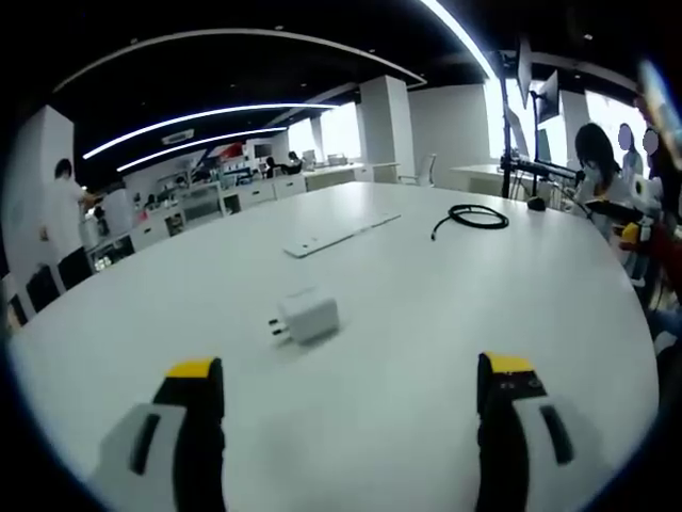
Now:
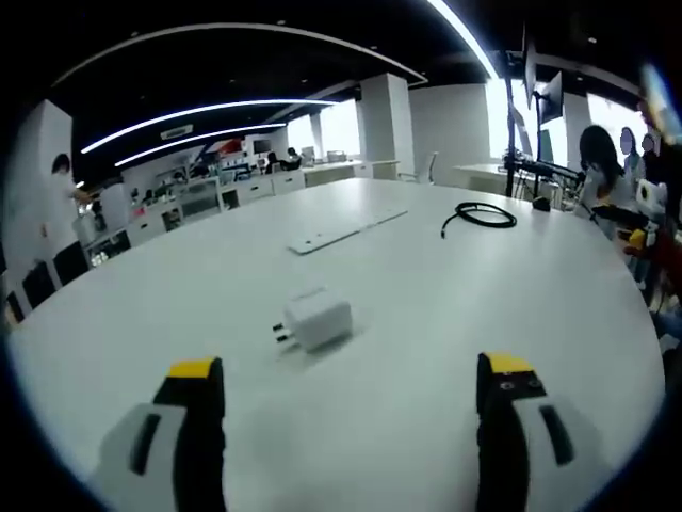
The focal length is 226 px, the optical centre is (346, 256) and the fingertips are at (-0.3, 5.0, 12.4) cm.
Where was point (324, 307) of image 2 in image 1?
[313, 303]
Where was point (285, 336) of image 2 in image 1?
[279, 330]
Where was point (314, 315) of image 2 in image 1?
[306, 310]
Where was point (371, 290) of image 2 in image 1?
[362, 290]
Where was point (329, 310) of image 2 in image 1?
[318, 306]
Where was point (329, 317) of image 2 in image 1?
[319, 312]
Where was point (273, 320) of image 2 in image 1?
[269, 316]
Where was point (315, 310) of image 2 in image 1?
[305, 306]
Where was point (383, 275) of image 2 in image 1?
[374, 276]
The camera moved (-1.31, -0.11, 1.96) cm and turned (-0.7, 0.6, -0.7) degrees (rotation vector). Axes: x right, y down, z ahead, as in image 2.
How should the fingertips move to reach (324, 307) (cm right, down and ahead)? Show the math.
Match in image 1: (313, 303)
Lens distortion: small
With the camera's turn undone = (313, 303) rotated by (0.7, -0.6, 0.7) degrees = (310, 300)
Shift in x = 310 - 324 = -14 px
Pixels from centre = 310 - 346 = -36 px
Depth = (focal length * move right - pixels from centre * move ahead) / shift = (226 * (-1.31) - (-36) * 1.96) / (-14) = (-296.06 - (-70.56)) / (-14) = -225.5 / (-14) = 16.1 cm
Right of the camera = (x - centre x) * depth / focal length = (324 - 346) * 16.1 / 226 = -1.6 cm
Down from the camera = (y - centre y) * depth / focal length = (307 - 256) * 16.1 / 226 = 3.6 cm
Offset = (right, down, depth) - fingertips = (-1.6, 3.6, 16.1) - (-0.3, 5.0, 12.4) = (-1.3, -1.4, 3.7) cm
Between the fingers? no
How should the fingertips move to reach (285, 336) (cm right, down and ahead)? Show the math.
Match in image 1: (279, 330)
Lens distortion: small
With the camera's turn undone = (279, 330) rotated by (0.7, -0.6, 0.7) degrees = (276, 326)
Shift in y = 326 - 336 = -10 px
Pixels from centre = 326 - 256 = 70 px
Depth = (focal length * move down - pixels from centre * move ahead) / shift = (226 * (-0.11) - 70 * 1.96) / (-10) = (-24.86 - 137.2) / (-10) = -162.06 / (-10) = 16.2 cm
Right of the camera: about -4.7 cm
Down from the camera: about 6.2 cm
Offset = (right, down, depth) - fingertips = (-4.7, 6.2, 16.2) - (-0.3, 5.0, 12.4) = (-4.4, 1.2, 3.8) cm
Between the fingers? no
